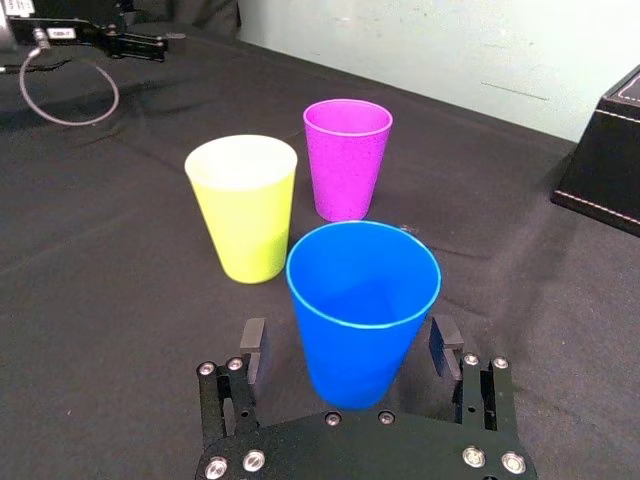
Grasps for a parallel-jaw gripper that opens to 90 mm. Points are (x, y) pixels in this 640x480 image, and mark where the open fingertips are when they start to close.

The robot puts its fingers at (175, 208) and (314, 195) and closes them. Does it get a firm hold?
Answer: Yes

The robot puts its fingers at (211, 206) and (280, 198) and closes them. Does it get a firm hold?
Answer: No

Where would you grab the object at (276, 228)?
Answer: [[176, 208], [313, 195]]

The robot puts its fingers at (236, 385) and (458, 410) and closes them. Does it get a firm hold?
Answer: No

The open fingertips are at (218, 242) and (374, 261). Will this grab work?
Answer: No

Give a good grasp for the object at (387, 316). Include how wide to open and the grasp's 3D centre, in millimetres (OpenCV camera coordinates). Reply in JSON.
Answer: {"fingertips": [[268, 298], [451, 325]], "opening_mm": 85, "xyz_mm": [16, 30, 181]}

